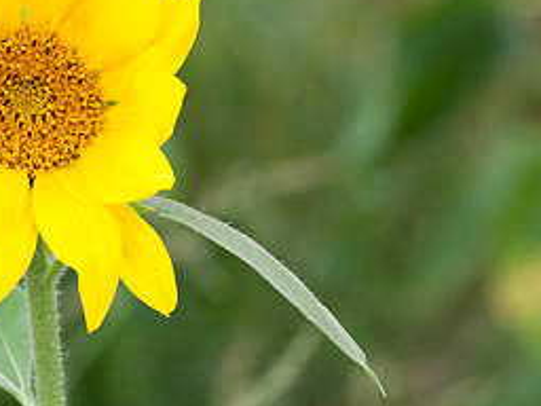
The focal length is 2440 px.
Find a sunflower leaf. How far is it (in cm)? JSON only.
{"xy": [267, 273], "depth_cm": 57.2}
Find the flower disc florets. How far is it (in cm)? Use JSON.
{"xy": [26, 102], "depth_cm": 60.4}
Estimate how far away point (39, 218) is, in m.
0.584
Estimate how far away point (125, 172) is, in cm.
57.6
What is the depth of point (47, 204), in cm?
59.0
